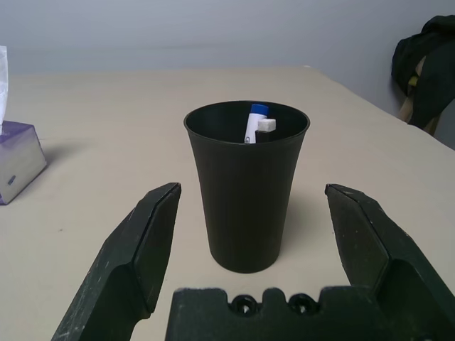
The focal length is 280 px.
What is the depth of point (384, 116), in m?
0.525
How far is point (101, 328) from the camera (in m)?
0.069
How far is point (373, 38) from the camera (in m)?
1.344
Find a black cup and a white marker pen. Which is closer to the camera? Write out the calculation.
Black cup: pixel (246, 192), depth: about 17.9 cm
White marker pen: pixel (252, 122), depth: about 21.8 cm
Depths: 17.9 < 21.8
Closer: black cup
